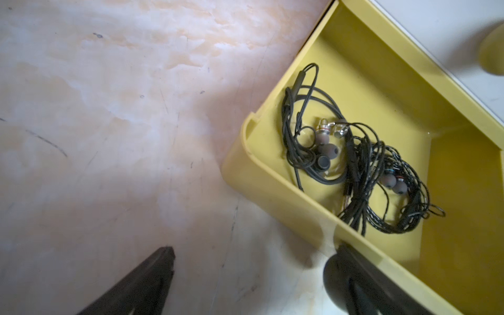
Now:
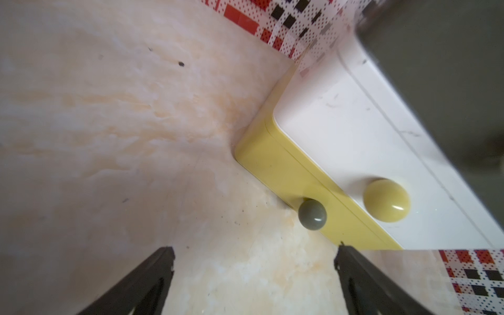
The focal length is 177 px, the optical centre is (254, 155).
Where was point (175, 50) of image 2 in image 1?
out of view
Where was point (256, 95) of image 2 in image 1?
[309, 10]
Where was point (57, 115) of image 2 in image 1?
[138, 17]
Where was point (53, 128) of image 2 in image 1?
[137, 27]
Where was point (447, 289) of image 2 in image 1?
out of view
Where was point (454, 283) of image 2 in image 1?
out of view
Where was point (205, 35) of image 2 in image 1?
out of view
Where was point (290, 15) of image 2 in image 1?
out of view
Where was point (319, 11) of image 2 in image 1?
out of view
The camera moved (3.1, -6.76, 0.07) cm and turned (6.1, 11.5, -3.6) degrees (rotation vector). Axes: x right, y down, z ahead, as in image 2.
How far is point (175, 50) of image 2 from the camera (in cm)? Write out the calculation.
In image 1: out of view, so can't triangulate
Depth ~ 21.1 cm
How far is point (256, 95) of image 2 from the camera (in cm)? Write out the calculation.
In image 1: (309, 10)
Lens distortion: small, but non-square pixels can throw off triangulation
Depth ~ 26.2 cm
